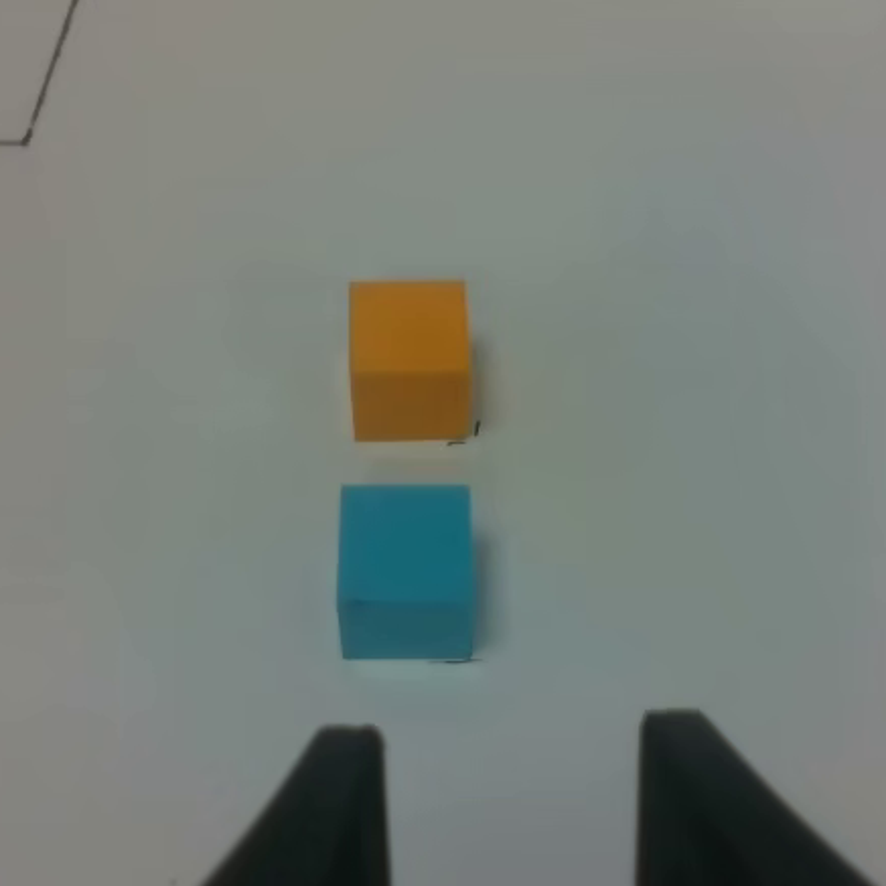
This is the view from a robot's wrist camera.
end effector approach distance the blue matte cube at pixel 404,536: 236 mm
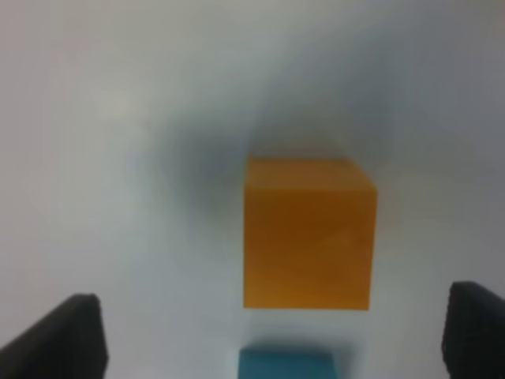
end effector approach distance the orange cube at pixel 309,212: 35 mm
